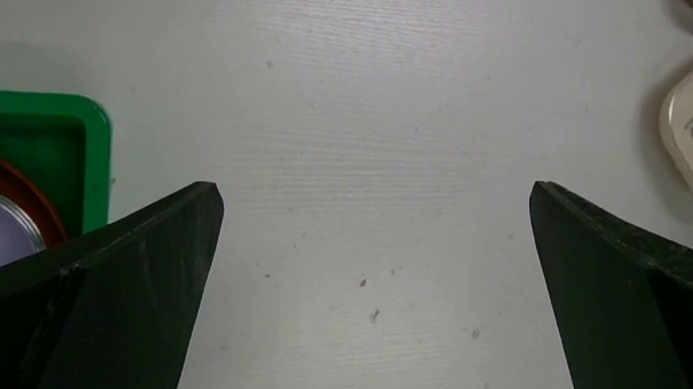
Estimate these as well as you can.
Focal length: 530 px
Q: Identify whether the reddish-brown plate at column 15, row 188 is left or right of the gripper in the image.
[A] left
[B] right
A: A
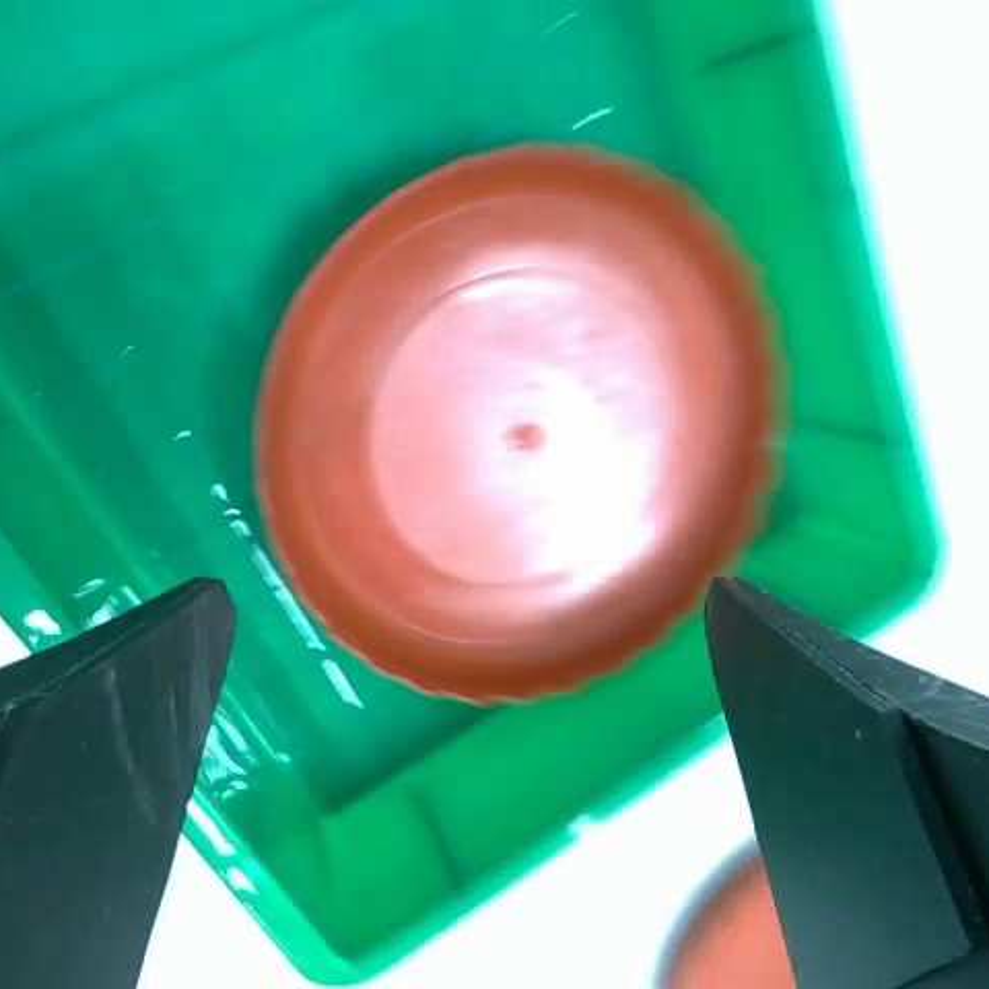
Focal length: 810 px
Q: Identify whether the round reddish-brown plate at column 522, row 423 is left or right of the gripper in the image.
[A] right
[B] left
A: A
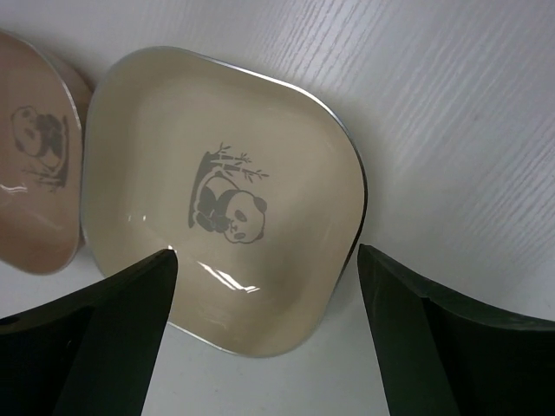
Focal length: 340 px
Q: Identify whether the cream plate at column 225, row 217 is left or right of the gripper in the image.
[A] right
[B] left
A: B
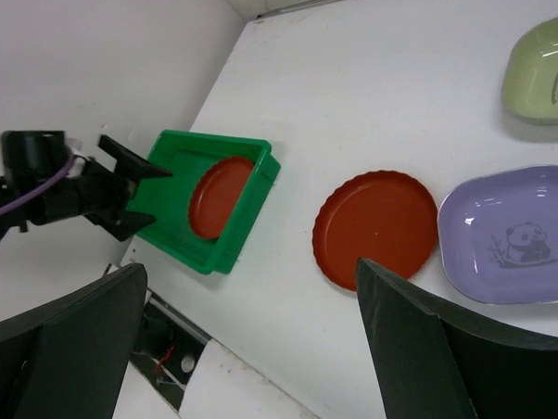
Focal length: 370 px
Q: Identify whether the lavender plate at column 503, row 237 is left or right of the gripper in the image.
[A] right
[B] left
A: A
